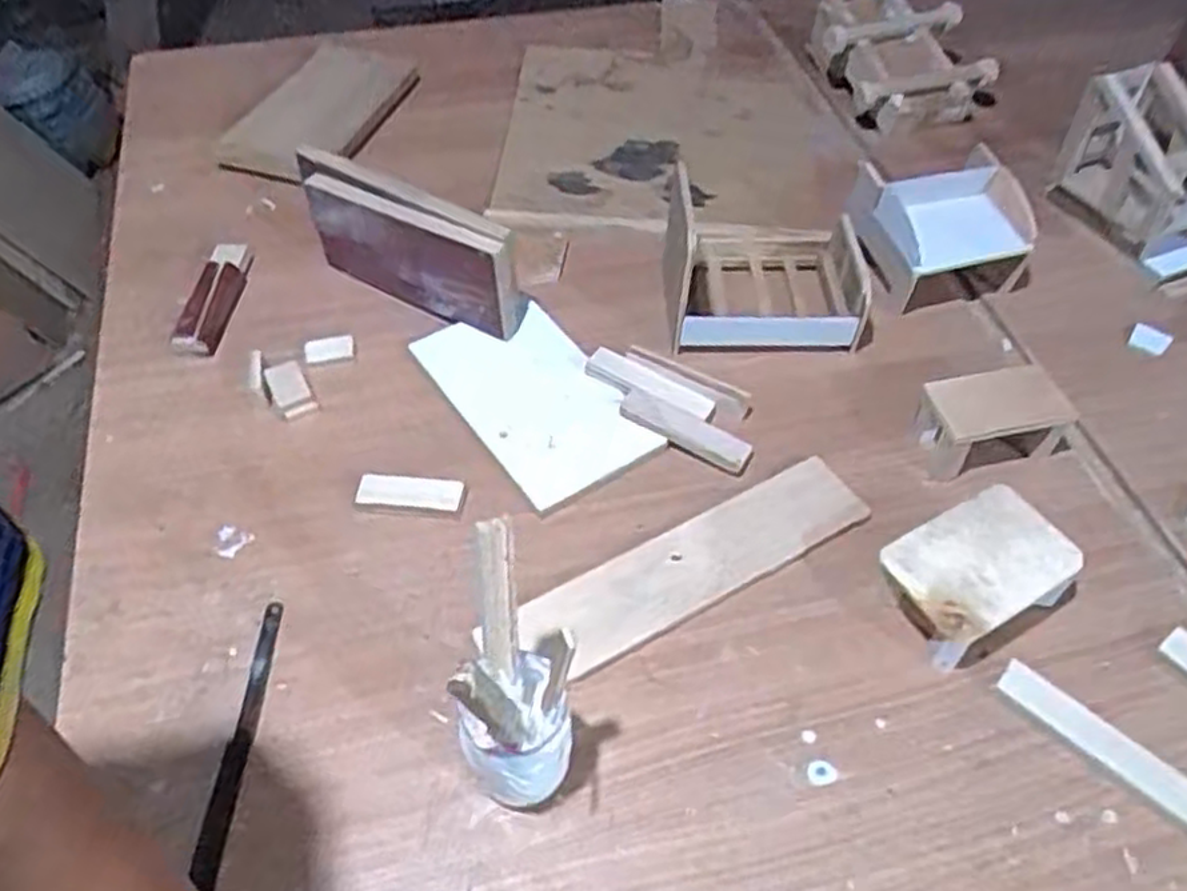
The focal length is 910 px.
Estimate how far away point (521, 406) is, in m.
0.753
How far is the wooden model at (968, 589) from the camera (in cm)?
63.8
